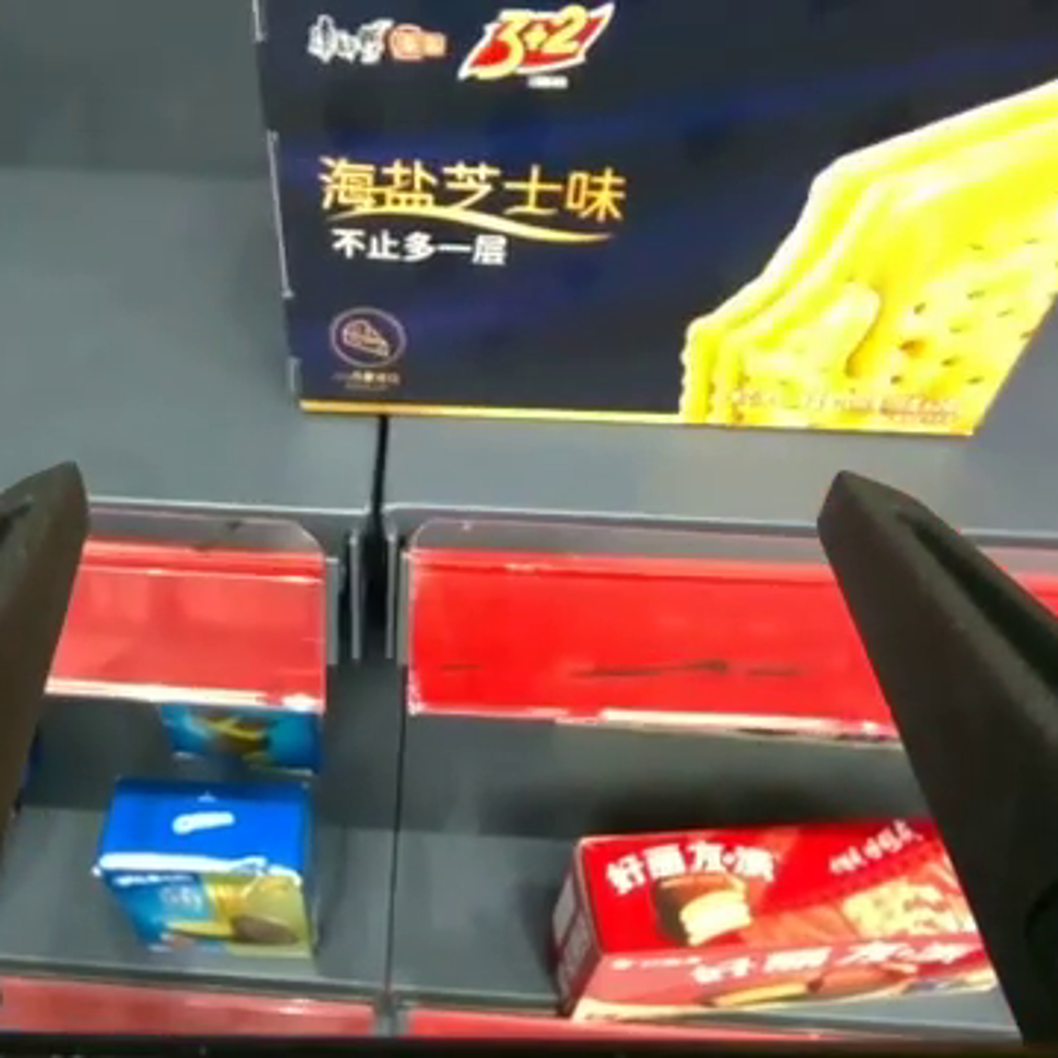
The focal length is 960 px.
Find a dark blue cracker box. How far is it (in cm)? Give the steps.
Pixel: (204, 850)
Edge pixels: (95, 864), (307, 869)
Span in pixels = √((307 − 95)² + (869 − 864)²) = 212 px
Physical span ≈ 9.9 cm
Distance = focal length × physical span ÷ span in pixels = 960 × 9.9 ÷ 212 = 44.8 cm
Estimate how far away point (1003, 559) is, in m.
0.21
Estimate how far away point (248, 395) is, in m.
0.24
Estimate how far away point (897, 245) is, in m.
0.19
